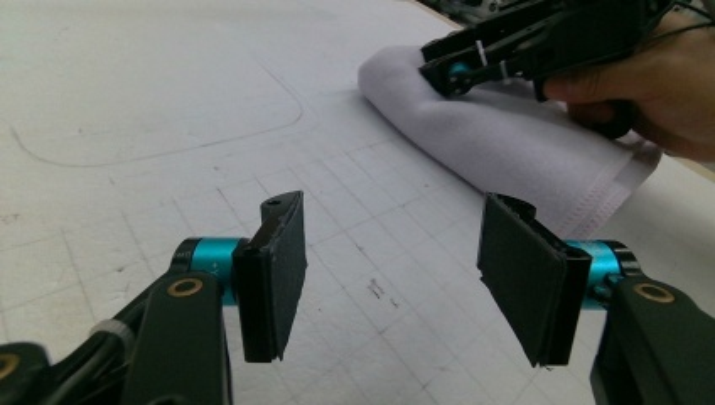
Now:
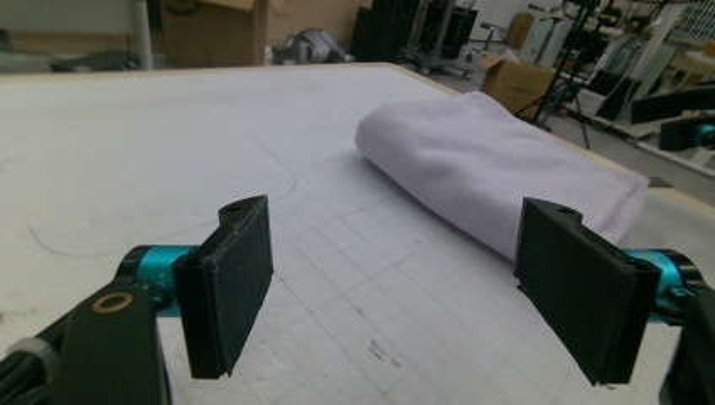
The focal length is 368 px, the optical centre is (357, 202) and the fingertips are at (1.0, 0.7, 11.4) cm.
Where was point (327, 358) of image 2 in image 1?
[324, 292]
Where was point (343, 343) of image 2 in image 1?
[341, 279]
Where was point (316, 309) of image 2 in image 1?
[315, 243]
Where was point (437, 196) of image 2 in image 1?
[440, 149]
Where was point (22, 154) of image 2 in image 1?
[3, 50]
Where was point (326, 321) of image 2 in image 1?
[325, 255]
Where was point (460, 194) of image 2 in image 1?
[463, 147]
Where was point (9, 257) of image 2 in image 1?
out of view
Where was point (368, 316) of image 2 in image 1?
[369, 254]
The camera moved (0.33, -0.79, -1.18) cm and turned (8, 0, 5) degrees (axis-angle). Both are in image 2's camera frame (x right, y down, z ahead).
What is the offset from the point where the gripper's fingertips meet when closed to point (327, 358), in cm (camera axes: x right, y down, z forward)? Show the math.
Match in image 1: (324, 292)
Lens distortion: small
Corrected for the turn = (324, 292) rotated by (-8, 0, -5) degrees = (333, 351)
Disparity in y = 351 - 358 = -7 px, too small to triangulate
Depth ≈ 15.2 cm
Right of the camera = (x - centre x) × depth / focal length = (327 - 357) × 15.2 / 368 = -1.2 cm
Down from the camera = (y - centre y) × depth / focal length = (358 - 202) × 15.2 / 368 = 6.4 cm
Offset = (right, down, depth) - fingertips = (-1.2, 6.4, 15.2) - (1.0, 0.7, 11.4) = (-2.2, 5.7, 3.8) cm
Between the fingers? no
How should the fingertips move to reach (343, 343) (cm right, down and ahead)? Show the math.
Match in image 1: (341, 279)
Lens distortion: small
Corrected for the turn = (341, 279) rotated by (-8, 0, -5) degrees = (350, 336)
Disparity in x = 350 - 343 = 7 px, too small to triangulate
Depth ≈ 15.9 cm
Right of the camera = (x - centre x) × depth / focal length = (343 - 357) × 15.9 / 368 = -0.6 cm
Down from the camera = (y - centre y) × depth / focal length = (343 - 202) × 15.9 / 368 = 6.1 cm
Offset = (right, down, depth) - fingertips = (-0.6, 6.1, 15.9) - (1.0, 0.7, 11.4) = (-1.6, 5.4, 4.5) cm
Between the fingers? no
